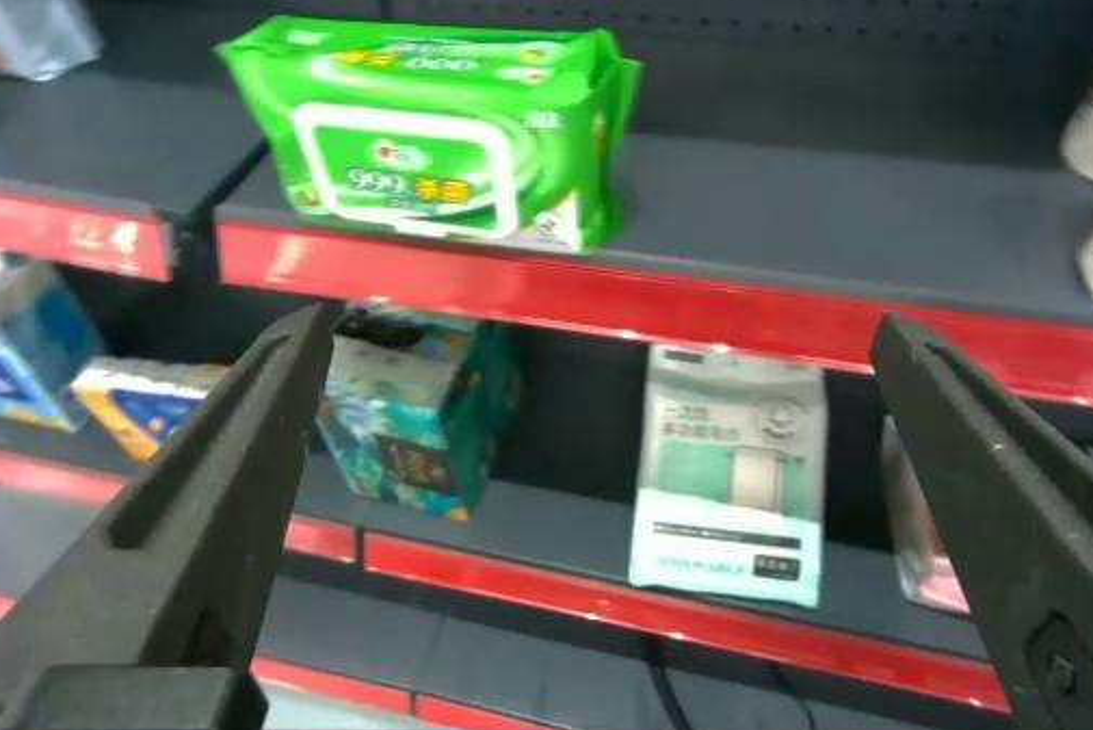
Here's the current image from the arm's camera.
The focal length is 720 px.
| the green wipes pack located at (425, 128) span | 0.178 m |
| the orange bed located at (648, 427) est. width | not found |
